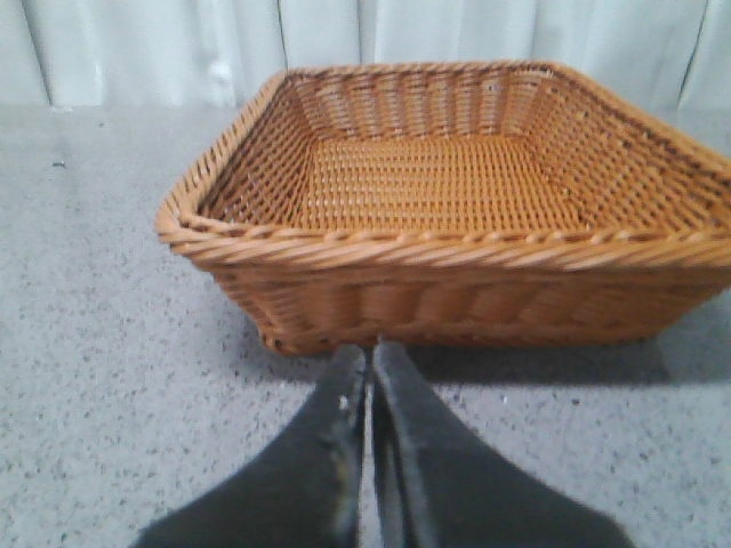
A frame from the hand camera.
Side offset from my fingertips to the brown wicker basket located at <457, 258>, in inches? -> Something like 1.2 inches to the right.
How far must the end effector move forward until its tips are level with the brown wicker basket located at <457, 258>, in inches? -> Looks like 2.9 inches.
